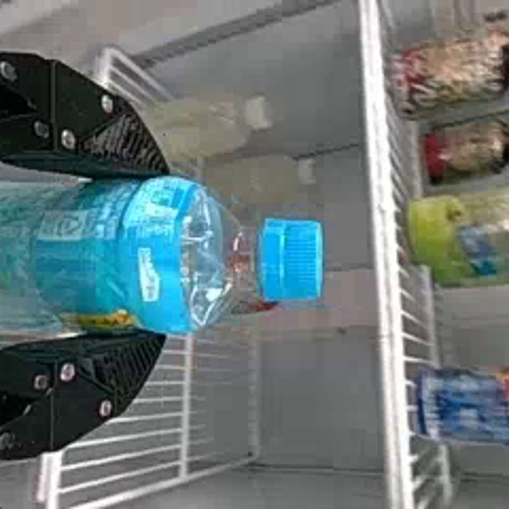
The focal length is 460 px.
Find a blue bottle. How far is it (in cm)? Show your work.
Location: (102, 255)
Opposite edges: (125, 181), (127, 328)
Span in the image = √((127 − 125)² + (328 − 181)²) = 147 px
Physical span ≈ 5.2 cm
Depth = focal length × physical span ÷ span in the image = 460 × 5.2 ÷ 147 = 16.3 cm
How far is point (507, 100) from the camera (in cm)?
60.7
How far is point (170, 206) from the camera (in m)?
0.161
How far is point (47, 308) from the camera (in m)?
0.166
